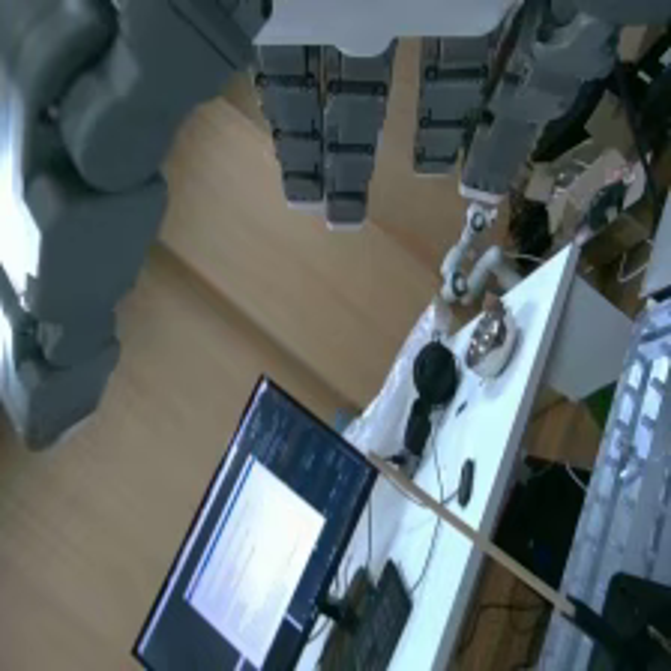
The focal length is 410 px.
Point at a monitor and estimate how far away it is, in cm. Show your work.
Pixel: (250, 576)
Endpoints: (197, 519), (330, 580)
Span in the image = sqrt((330 - 197)**2 + (580 - 519)**2) = 146 px
Actual span ~ 32.0 cm
Distance = focal length * actual span / span in the image = 410 * 32.0 / 146 = 89.9 cm
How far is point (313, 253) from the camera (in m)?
2.715
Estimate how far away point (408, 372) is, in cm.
107.5
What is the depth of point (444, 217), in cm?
322.7
